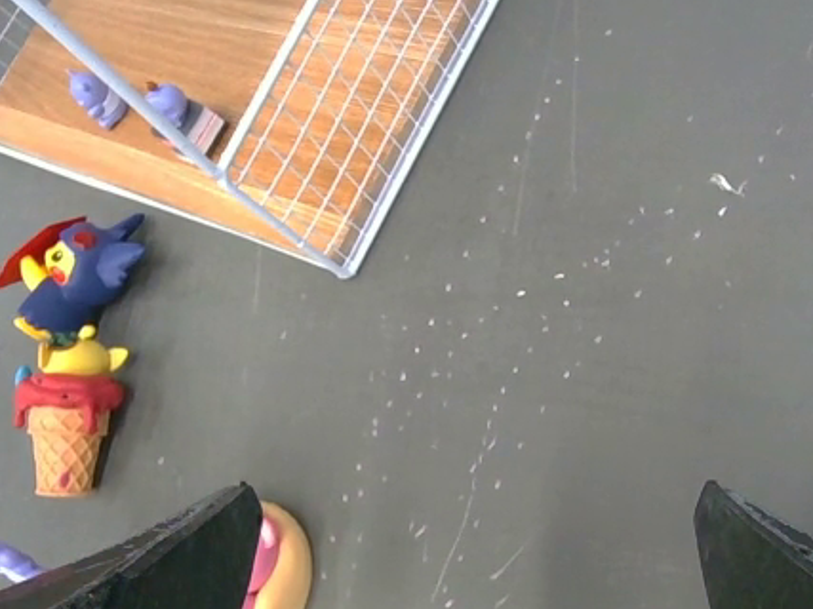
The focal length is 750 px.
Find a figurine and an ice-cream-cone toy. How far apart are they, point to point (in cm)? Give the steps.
Figurine: at (86, 257), depth ≈ 33.6 cm
Ice-cream-cone toy: at (65, 404), depth ≈ 31.2 cm
Gap across the image ≈ 6.7 cm
Depth gap = 33.6 - 31.2 = 2.4 cm
Straight-line distance = √(gap across the image² + depth gap²) = √(6.7² + 2.4²) = 7.1 cm
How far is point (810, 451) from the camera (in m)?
0.227
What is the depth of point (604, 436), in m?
0.253
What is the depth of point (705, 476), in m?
0.237
